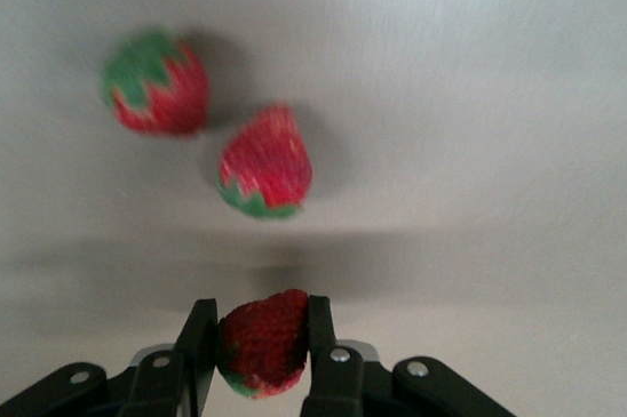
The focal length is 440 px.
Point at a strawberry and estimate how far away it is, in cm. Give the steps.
Position in the image: (263, 335)
Opposite edges: (262, 301), (262, 398)
Apparent span = 398 − 301 = 97 px
Actual span ≈ 2.8 cm
Distance = focal length × actual span ÷ apparent span = 440 × 2.8 ÷ 97 = 12.7 cm
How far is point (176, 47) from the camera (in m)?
0.125
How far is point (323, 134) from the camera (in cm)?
15.6
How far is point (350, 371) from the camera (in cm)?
11.1
